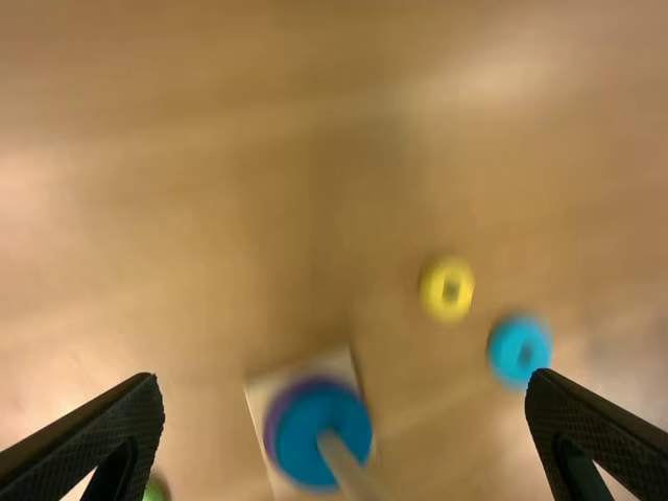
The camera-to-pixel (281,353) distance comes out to 32.5 centimetres.
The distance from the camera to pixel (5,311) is 27.0 centimetres.
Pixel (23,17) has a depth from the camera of 28.8 centimetres.
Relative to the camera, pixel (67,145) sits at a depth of 29.0 centimetres.
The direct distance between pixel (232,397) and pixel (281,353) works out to 4.9 centimetres.
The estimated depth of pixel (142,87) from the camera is 31.0 centimetres.
